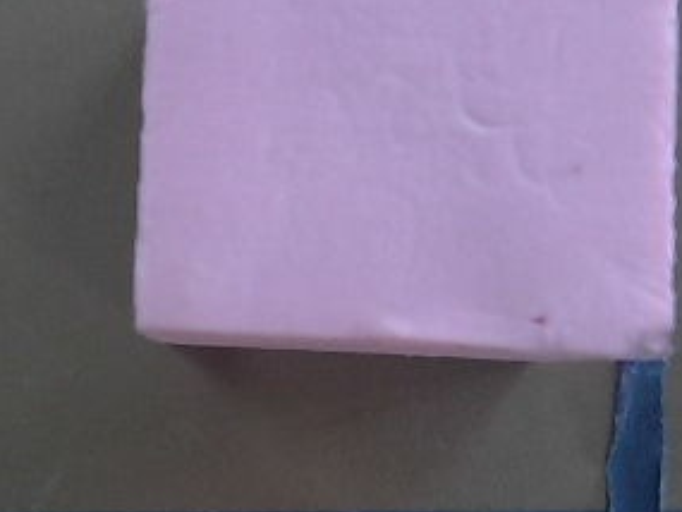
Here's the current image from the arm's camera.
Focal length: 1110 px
Prompt: Looking at this photo, what's the depth of the pink block at 408,92?
A: 13 cm
B: 18 cm
Response: A

Prompt: What's the camera's distance to pixel 472,75?
A: 7 cm
B: 4 cm
C: 13 cm
D: 2 cm
Response: C

Prompt: Which is the more distant of pixel 623,398 and pixel 331,175?
A: pixel 623,398
B: pixel 331,175
Response: A

Prompt: How far back from the lens is pixel 494,75?
A: 13 cm
B: 7 cm
Response: A

Prompt: Pixel 295,204 is how far from the camera?
A: 13 cm
B: 6 cm
Response: A

Prompt: What's the camera's distance to pixel 465,250?
A: 64 cm
B: 22 cm
C: 38 cm
D: 13 cm
Response: D

Prompt: Pixel 360,254 — depth?
A: 13 cm
B: 24 cm
Response: A

